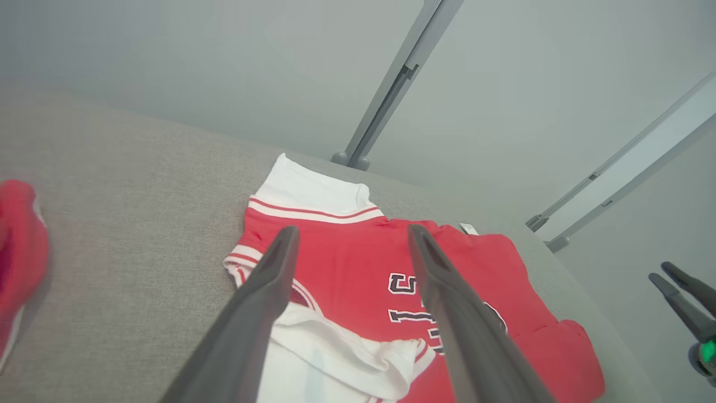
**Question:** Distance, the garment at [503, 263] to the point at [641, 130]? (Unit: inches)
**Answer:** 41.3

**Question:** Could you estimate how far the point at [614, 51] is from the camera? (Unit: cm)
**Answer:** 68.0

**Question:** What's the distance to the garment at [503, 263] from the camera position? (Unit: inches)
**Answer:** 15.2

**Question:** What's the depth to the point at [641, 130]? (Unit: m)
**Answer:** 0.936

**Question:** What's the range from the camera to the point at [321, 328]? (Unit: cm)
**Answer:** 18.8

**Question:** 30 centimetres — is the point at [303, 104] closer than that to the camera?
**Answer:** No.

